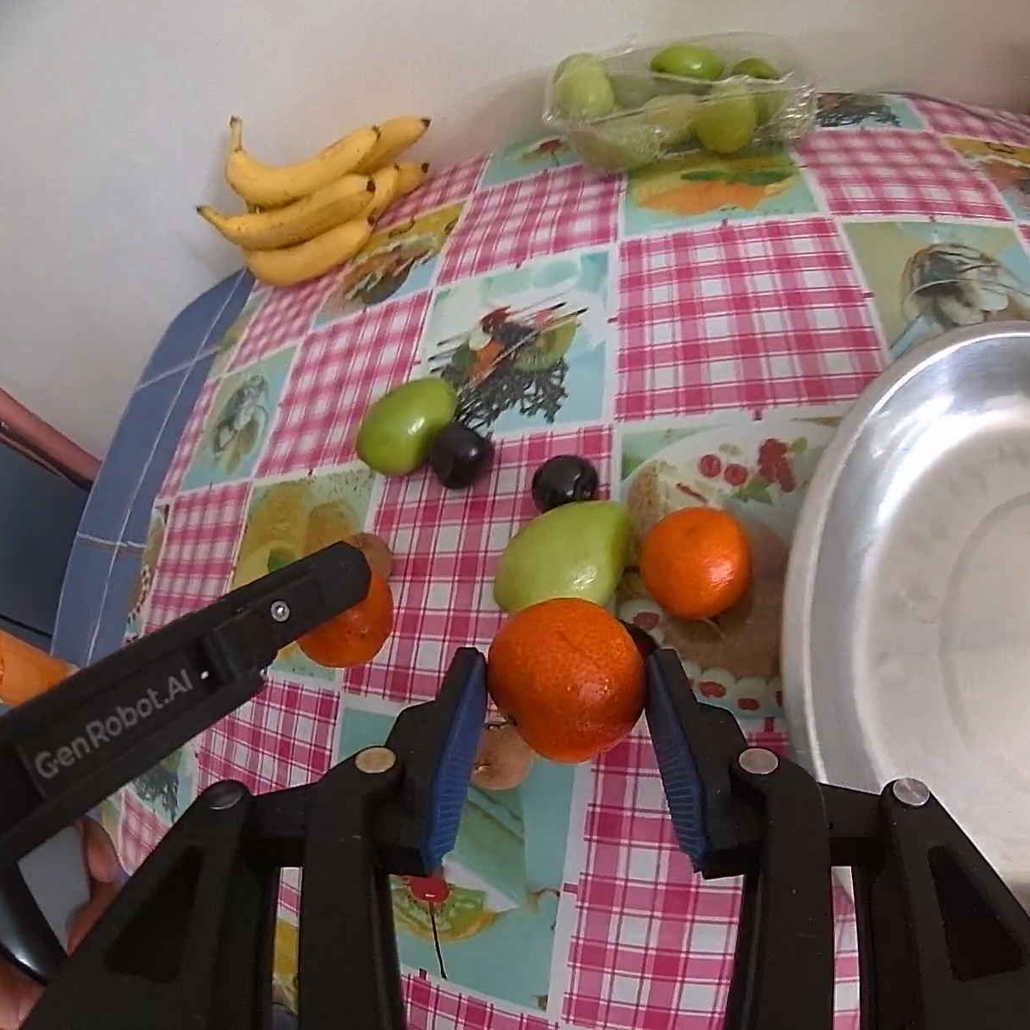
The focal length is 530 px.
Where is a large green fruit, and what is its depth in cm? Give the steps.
Position in the image: (571, 552)
Edges: (499, 561), (627, 549)
Size in pixels = √((627 - 499)² + (561 - 549)²) = 129 px
Actual size ≈ 4.4 cm
Depth = focal length × actual size / size in pixels = 530 × 4.4 / 129 = 18.1 cm
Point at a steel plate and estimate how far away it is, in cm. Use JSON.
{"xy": [925, 563], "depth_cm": 15.3}
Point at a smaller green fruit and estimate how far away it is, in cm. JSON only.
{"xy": [727, 121], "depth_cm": 24.6}
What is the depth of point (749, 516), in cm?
18.7
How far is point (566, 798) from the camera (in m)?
0.171
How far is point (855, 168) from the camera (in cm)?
23.2
